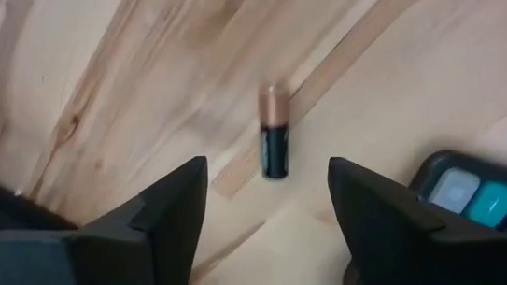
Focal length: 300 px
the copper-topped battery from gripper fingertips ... 2.0 inches.
